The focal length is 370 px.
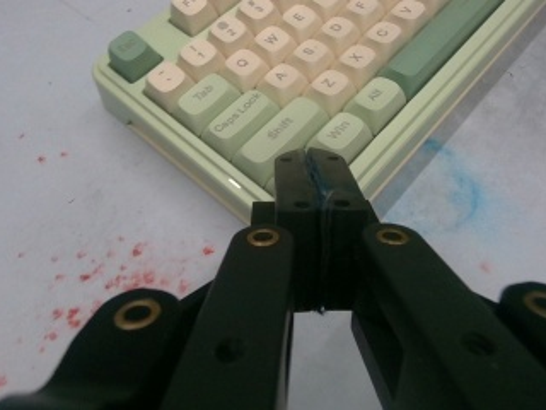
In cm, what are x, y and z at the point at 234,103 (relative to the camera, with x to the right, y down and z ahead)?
(-1.6, -4.3, 15.6)

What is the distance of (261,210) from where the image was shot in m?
0.098

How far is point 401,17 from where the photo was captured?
166 millimetres

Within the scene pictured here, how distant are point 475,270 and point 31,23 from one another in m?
0.308

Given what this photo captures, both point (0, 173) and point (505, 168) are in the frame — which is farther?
point (0, 173)

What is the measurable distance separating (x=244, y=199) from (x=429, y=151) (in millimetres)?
88

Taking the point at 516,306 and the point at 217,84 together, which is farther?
the point at 217,84

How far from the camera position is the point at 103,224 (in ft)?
0.570

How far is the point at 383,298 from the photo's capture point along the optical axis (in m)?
0.069

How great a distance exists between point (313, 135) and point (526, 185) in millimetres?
94

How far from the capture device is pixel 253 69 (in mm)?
163

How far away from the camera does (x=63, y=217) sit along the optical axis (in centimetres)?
17.8

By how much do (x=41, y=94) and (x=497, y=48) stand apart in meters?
0.249

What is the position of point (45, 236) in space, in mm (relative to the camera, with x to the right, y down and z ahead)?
(-106, 15, 175)

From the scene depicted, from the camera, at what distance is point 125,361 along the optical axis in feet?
0.177

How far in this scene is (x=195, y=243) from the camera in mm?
162

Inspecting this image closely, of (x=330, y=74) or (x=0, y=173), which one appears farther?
(x=0, y=173)

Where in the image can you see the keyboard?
(292, 84)
